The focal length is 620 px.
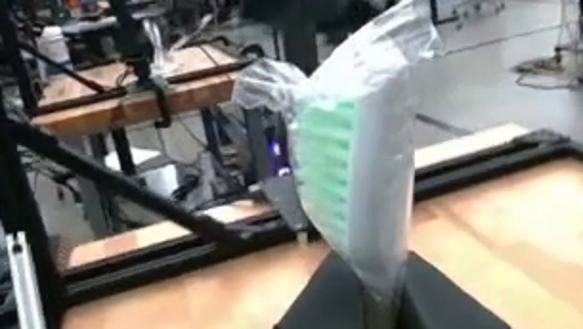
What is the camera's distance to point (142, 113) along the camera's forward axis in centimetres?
193.3

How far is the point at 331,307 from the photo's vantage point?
0.08 metres

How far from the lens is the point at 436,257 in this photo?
0.69 m

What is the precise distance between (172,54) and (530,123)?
7.306 feet

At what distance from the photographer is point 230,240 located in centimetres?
78.0

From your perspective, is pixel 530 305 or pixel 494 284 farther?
pixel 494 284

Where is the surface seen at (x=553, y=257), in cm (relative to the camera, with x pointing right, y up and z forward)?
(27.9, -9.9, 64.6)

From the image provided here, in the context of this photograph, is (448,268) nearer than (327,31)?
No

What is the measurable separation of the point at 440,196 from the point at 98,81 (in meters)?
1.62

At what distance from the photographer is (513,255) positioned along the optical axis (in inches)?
26.24

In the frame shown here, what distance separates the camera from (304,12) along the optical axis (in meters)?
0.40

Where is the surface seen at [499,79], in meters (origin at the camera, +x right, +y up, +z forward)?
(1.583, 0.645, 4.647)

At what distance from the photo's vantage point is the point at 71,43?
281.6 cm

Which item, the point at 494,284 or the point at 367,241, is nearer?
the point at 367,241

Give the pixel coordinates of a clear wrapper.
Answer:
(360, 150)

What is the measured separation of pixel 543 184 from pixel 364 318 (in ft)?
2.67

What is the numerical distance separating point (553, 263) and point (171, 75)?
166.7 cm

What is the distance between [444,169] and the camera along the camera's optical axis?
89.2 centimetres
